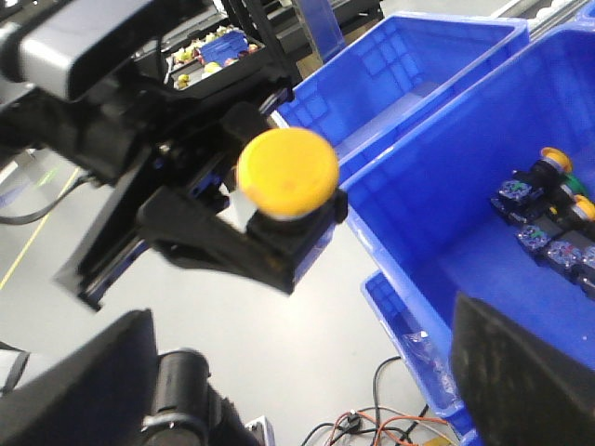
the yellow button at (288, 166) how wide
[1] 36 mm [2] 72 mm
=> [1] 36 mm
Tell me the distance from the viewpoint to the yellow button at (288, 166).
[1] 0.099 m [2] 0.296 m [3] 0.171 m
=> [3] 0.171 m
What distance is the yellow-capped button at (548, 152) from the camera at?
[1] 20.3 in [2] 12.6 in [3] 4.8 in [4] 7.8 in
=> [1] 20.3 in
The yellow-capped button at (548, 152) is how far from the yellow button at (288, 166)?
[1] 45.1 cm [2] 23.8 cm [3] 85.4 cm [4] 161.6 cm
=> [1] 45.1 cm
